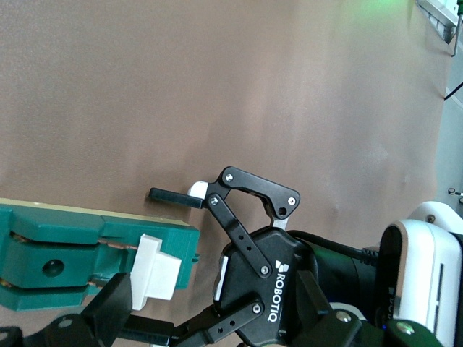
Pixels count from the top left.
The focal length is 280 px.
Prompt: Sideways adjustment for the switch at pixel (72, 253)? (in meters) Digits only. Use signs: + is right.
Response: -0.070

